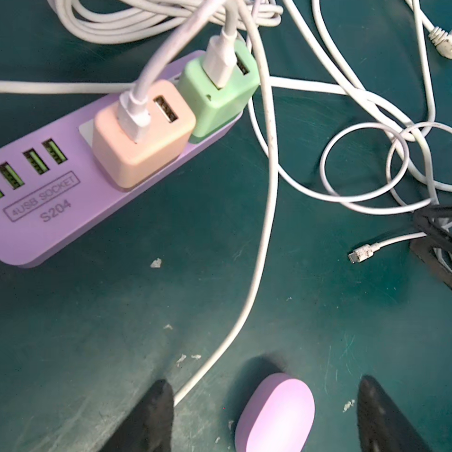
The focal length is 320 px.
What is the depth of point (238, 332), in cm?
22.2
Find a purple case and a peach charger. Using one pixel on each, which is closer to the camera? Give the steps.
Purple case: pixel (276, 421), depth: about 20.3 cm
Peach charger: pixel (137, 150), depth: about 13.2 cm
Compare the depths: 13.2 < 20.3
Closer: peach charger
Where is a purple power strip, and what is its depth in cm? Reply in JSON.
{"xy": [13, 218], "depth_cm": 14.6}
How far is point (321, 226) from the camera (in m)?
0.27
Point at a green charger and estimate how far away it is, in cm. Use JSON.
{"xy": [217, 98], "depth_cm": 15.3}
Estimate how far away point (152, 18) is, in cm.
21.6
